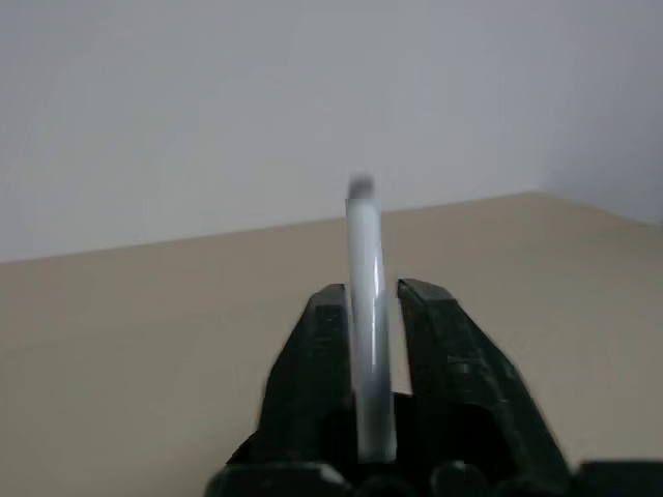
What depth does the camera see pixel (293,337) at? It's about 0.074 m away.
Which lies at a shorter distance from the camera: pixel (19,257) or pixel (367,398)? Pretty sure it's pixel (367,398).
Quick one: depth of pixel (124,228)? About 0.495 m from the camera.
Could you work out the distance between pixel (124,228) and pixel (642,150)? About 1.022 m.
Could you estimate how far pixel (639,108) is from the camera? Approximately 0.831 m.
For this image, determine the depth of pixel (551,281). The camera is 0.452 m from pixel (551,281).
Compute the depth of pixel (642,150) in camera coordinates. About 0.876 m from the camera.
